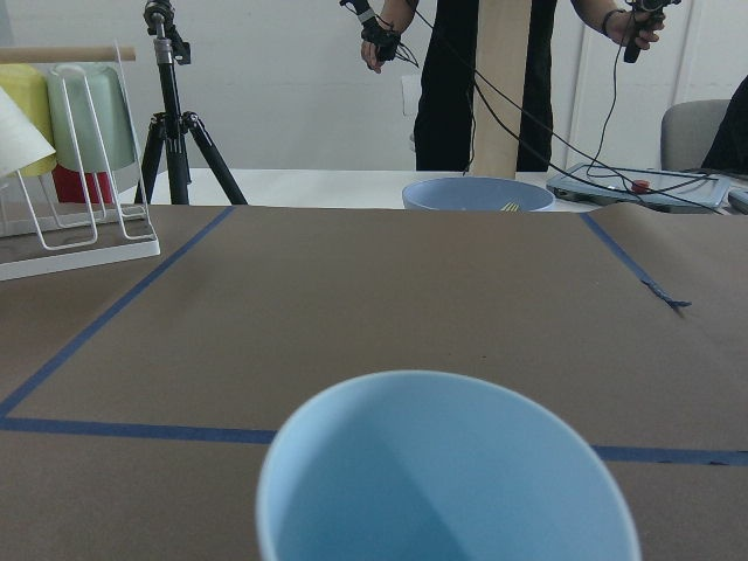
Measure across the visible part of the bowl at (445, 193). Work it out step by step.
Actual size ≈ 19.6 cm
Opposite edges: (402, 192), (552, 194)
Apparent size = √((552 - 402)² + (194 - 192)²) = 150 px
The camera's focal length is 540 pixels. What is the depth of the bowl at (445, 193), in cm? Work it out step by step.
Distance = focal length × actual size / apparent size = 540 × 19.6 / 150 = 70.6 cm
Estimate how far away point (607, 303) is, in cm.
40.3
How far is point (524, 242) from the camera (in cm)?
52.2
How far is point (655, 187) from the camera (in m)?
1.001
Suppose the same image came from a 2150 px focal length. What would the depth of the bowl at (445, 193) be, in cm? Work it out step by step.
Distance = focal length × actual size / apparent size = 2150 × 19.6 / 150 = 280.9 cm
